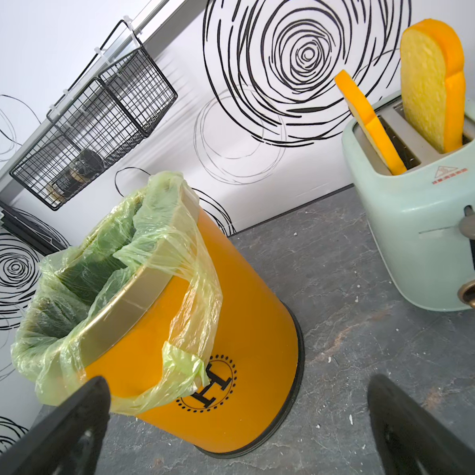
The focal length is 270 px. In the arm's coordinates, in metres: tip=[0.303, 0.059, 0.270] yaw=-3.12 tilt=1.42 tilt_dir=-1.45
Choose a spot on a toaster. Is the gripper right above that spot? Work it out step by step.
Toaster: at (452, 215)
Where the gripper would land: below the image
Gap right in the image ≈ 0.131 m
Gap up in the image ≈ 0.138 m
Image right, in the arm's axes = (cos(yaw), sin(yaw)) = (cos(-3.12), sin(-3.12)) = (-1.000, -0.022)
Image up, in the arm's axes = (-sin(yaw), cos(yaw)) = (0.022, -1.000)
Move = gap right × image right + gap up × image up = 0.131 × (-1.000, -0.022) + 0.138 × (0.022, -1.000) = (-0.128, -0.141) m
Target = tip + move = (0.303, 0.059) + (-0.128, -0.141) = (0.175, -0.082) m
Length of the move = √((-0.128)² + (-0.141)²) = 0.190 m
Lined up (within 0.02 m)? 0.190 ≥ 0.02, so no
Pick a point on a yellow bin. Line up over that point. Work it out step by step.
Yellow bin: at (236, 411)
Where the gripper would land: below the image
Gap right in the image ≈ -0.131 m
Gap up in the image ≈ 0.080 m
Image right, in the arm's axes = (cos(yaw), sin(yaw)) = (cos(-3.12), sin(-3.12)) = (-1.000, -0.022)
Image up, in the arm's axes = (-sin(yaw), cos(yaw)) = (0.022, -1.000)
Move = gap right × image right + gap up × image up = -0.131 × (-1.000, -0.022) + 0.080 × (0.022, -1.000) = (0.133, -0.077) m
Target = tip + move = (0.303, 0.059) + (0.133, -0.077) = (0.436, -0.018) m
Length of the move = √(0.133² + (-0.077)²) = 0.154 m
Lined up before the move (within 0.02 m)? 0.154 ≥ 0.02, so no
